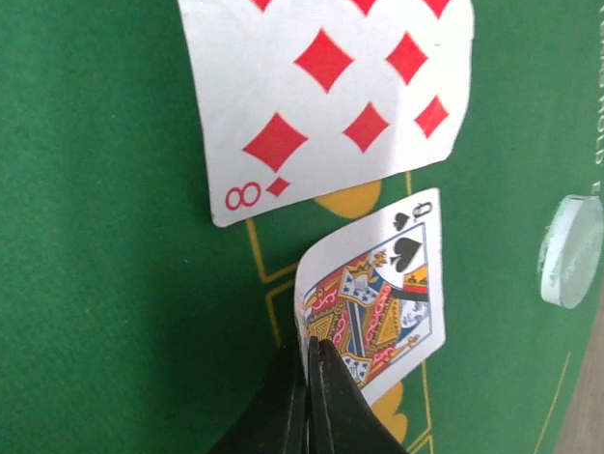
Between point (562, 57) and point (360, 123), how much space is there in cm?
13.3

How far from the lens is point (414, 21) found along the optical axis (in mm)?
93

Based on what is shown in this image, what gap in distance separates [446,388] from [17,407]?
0.139 metres

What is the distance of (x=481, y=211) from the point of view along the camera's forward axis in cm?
14.1

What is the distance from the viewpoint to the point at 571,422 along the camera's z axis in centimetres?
27.8

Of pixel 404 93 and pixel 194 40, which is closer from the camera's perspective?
pixel 194 40

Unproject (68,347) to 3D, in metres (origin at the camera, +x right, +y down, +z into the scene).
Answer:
(-0.040, 0.021, 0.064)

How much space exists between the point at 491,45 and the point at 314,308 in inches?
4.23

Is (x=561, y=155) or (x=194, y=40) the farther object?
(x=561, y=155)

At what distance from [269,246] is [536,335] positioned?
0.182 meters

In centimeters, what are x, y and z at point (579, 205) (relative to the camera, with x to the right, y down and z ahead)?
(13.7, -1.1, 18.4)

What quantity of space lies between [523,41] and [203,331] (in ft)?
0.496

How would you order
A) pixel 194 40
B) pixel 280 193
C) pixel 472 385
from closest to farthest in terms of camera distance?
1. pixel 194 40
2. pixel 280 193
3. pixel 472 385

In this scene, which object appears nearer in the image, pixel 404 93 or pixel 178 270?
pixel 178 270

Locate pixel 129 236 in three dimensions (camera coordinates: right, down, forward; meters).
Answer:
(-0.031, 0.002, 0.067)

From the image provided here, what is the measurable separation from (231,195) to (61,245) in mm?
30

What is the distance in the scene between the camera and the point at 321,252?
94 mm

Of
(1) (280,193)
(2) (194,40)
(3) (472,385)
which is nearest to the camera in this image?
(2) (194,40)

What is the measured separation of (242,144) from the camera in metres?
0.072

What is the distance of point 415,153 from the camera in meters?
0.108

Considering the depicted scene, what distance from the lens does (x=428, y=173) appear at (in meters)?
0.117

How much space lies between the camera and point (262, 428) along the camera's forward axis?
2.20 inches

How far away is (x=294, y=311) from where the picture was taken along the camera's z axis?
89 millimetres
